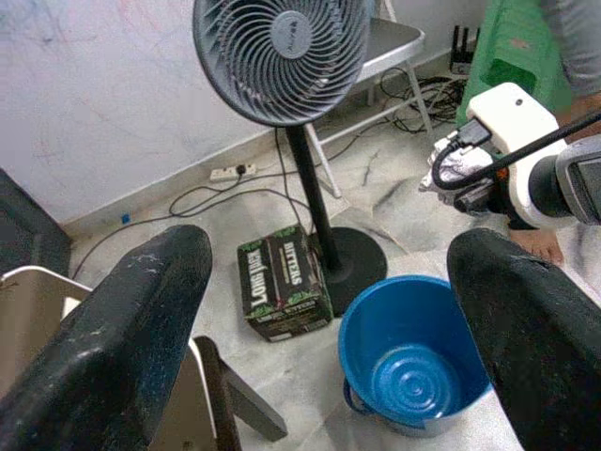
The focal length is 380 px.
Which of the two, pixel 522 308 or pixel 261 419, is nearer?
pixel 522 308

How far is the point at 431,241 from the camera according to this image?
42.01 inches

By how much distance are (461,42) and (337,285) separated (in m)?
1.17

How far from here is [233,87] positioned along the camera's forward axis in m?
0.54

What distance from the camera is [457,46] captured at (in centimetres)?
153.9

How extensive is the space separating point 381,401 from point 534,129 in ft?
2.30

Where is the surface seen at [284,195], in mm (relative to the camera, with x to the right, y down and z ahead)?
(-66, -94, 1307)

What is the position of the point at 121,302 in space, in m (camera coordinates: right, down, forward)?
(-0.030, 0.013, 0.062)

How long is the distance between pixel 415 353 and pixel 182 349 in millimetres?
878

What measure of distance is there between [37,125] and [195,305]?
4.378ft

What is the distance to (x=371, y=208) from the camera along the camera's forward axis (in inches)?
46.72

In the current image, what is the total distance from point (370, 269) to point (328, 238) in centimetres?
16.1

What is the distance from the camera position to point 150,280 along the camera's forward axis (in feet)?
0.22

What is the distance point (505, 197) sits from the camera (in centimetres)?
31.8

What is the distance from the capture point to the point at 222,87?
21.09 inches

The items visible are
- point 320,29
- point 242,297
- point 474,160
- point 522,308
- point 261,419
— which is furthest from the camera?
point 242,297

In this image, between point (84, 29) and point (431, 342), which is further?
point (84, 29)

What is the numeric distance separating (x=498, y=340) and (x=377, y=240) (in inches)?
40.84

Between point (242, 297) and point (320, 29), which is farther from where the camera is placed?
point (242, 297)

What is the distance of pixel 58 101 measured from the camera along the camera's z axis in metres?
1.13

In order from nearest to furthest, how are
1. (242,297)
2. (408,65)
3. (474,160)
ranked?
1. (474,160)
2. (242,297)
3. (408,65)

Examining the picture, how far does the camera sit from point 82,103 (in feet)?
3.79

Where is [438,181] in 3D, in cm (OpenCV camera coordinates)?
(11.7, -3.6, 33.2)
